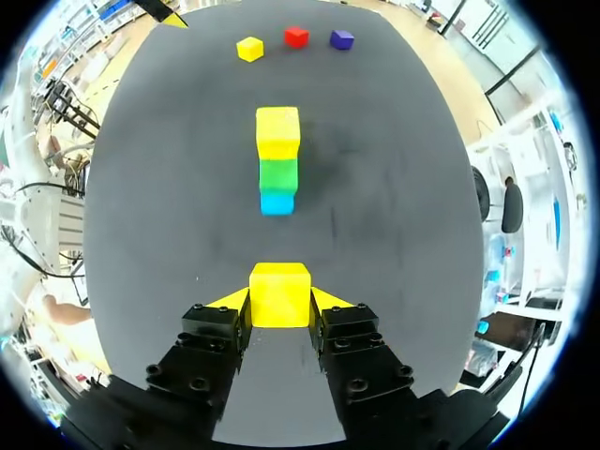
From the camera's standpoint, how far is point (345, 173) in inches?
8.57

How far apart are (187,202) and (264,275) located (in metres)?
0.156

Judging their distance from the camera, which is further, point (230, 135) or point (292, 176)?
point (230, 135)

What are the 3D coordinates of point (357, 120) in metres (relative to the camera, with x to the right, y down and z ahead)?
(0.093, -0.130, 0.228)

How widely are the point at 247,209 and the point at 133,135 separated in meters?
0.226

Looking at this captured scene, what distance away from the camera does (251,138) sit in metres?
0.219

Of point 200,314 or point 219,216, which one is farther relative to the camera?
point 219,216

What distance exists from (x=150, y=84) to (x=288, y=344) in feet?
1.490

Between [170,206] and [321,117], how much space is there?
21.5 cm

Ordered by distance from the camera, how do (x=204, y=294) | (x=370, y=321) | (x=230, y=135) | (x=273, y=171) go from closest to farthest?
(x=370, y=321), (x=273, y=171), (x=204, y=294), (x=230, y=135)

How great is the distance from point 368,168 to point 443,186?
133 millimetres

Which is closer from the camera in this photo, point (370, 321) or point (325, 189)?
point (370, 321)

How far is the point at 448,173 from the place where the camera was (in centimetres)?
22.6

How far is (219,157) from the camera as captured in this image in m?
0.214

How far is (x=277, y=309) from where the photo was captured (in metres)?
0.096

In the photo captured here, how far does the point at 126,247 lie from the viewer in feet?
0.643

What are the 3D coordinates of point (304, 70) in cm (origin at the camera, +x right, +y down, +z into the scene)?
(2.5, -22.3, 23.7)

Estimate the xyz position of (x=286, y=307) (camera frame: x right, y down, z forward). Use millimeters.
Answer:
(0, 46, 97)

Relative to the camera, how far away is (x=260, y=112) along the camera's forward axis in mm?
129

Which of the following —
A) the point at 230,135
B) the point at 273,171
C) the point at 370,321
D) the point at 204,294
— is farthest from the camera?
the point at 230,135

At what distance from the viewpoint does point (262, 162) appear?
0.486 feet

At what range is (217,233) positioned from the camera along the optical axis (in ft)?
0.669

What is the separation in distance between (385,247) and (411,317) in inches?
4.24
